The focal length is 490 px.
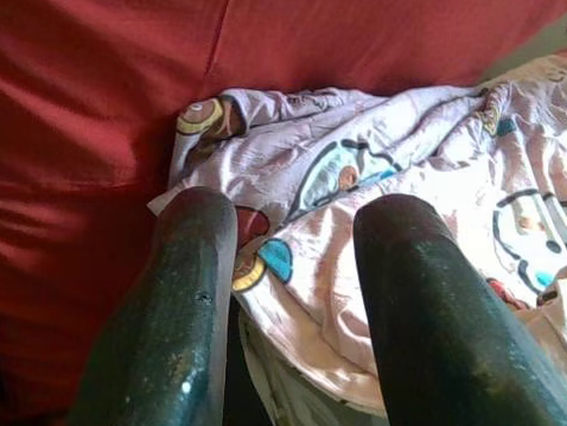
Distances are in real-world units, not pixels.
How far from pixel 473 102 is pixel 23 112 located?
689mm

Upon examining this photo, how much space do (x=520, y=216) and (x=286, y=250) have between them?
0.349m

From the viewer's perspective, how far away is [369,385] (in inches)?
17.67

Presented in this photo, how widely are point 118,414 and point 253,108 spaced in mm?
540

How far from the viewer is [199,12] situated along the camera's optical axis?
1.375ft

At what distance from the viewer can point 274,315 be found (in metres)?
0.490

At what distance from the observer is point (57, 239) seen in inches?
21.84

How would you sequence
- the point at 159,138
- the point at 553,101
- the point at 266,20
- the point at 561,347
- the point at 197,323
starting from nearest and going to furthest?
the point at 197,323 < the point at 561,347 < the point at 266,20 < the point at 159,138 < the point at 553,101

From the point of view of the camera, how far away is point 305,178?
554 mm

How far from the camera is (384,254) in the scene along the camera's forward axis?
0.284 ft

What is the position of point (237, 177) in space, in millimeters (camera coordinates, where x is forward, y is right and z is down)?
(541, -53, -40)

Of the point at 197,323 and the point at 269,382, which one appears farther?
the point at 269,382

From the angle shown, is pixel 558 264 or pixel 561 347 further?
pixel 558 264

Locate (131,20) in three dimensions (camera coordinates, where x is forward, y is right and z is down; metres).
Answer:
(0.387, -0.129, -0.162)

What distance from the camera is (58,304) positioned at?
62.2cm

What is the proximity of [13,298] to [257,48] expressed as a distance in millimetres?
433

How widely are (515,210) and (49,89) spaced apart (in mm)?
590

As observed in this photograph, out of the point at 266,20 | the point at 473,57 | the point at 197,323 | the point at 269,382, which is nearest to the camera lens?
the point at 197,323

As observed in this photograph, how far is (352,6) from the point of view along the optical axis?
52.5 centimetres

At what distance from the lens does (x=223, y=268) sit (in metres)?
0.078

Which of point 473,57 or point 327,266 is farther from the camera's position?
point 473,57

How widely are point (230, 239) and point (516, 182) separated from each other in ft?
2.303

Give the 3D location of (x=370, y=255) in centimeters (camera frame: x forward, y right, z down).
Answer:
(9.5, 1.7, 0.8)
